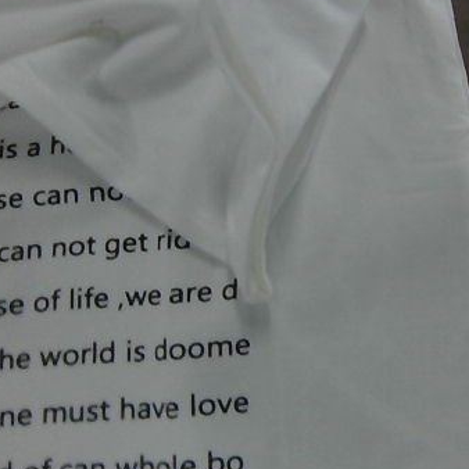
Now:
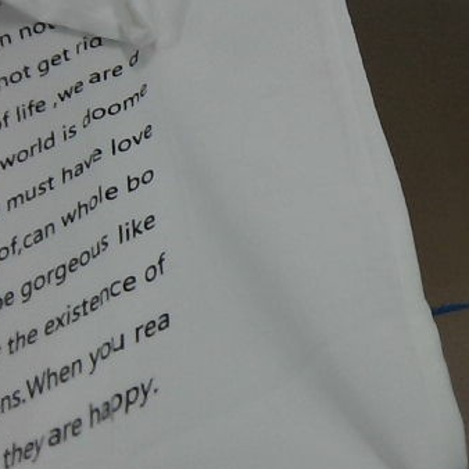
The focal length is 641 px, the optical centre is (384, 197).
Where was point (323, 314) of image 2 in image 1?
out of view
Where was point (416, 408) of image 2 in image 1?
out of view
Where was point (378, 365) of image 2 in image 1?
out of view
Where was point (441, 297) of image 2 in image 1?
out of view
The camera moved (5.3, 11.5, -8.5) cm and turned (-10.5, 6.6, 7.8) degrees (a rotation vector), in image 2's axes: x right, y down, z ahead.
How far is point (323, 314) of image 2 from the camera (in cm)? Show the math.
In image 1: out of view, so can't triangulate
Depth by eye ≈ 21.0 cm
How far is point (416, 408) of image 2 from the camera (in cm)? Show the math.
In image 1: out of view, so can't triangulate
Depth by eye ≈ 17.5 cm
